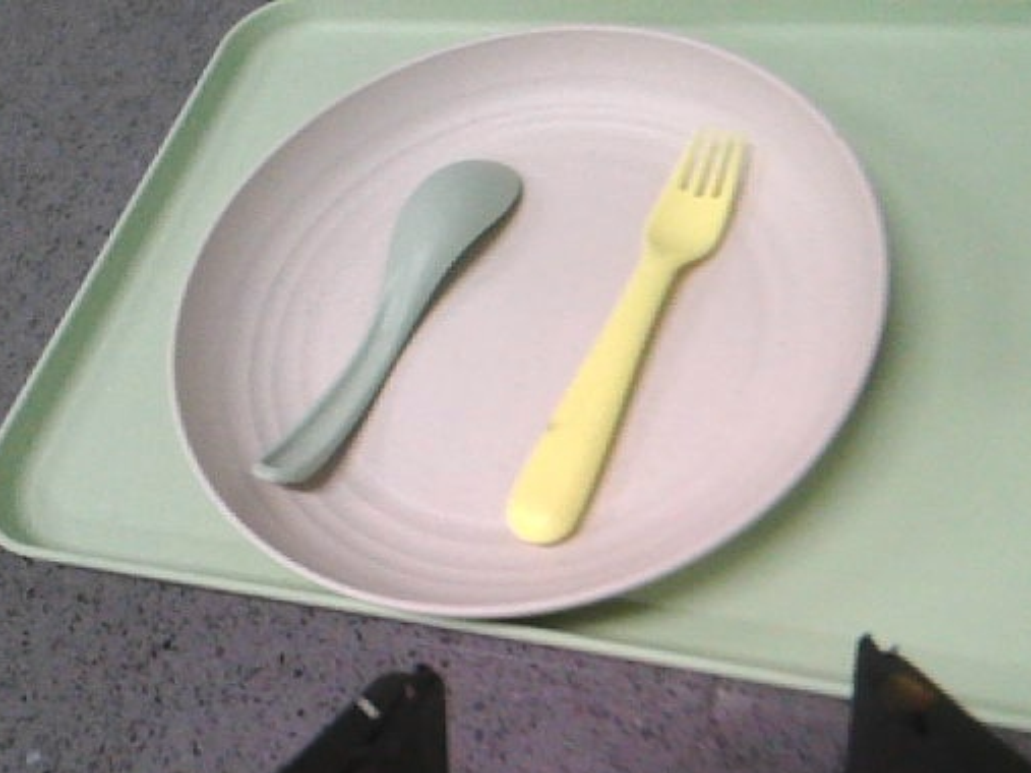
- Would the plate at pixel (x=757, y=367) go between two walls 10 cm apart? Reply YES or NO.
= NO
